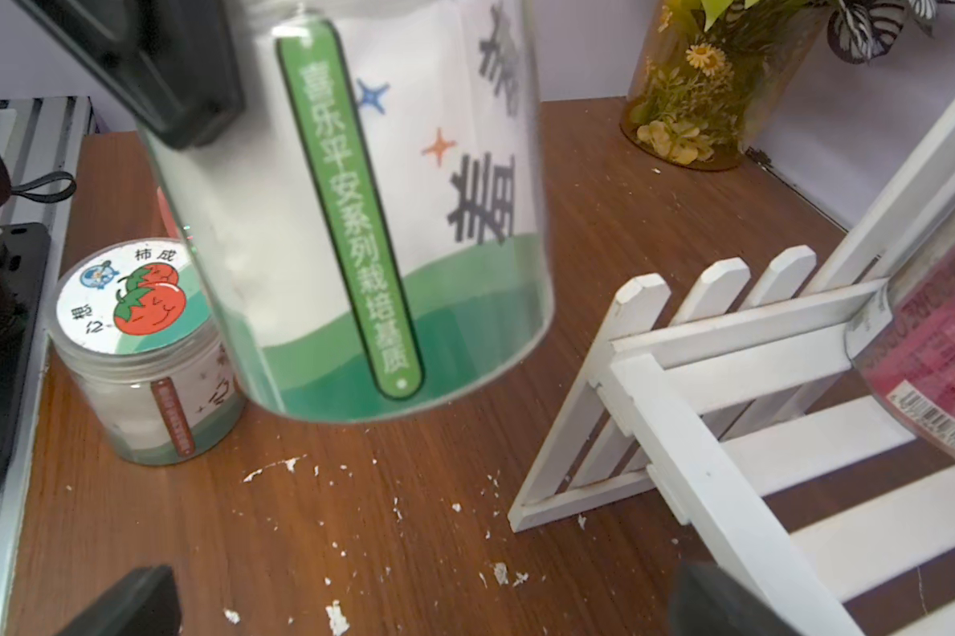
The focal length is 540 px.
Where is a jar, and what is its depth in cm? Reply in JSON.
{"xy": [130, 320], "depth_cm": 27.3}
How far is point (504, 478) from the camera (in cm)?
33.2
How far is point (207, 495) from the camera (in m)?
0.309
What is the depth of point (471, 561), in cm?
29.5
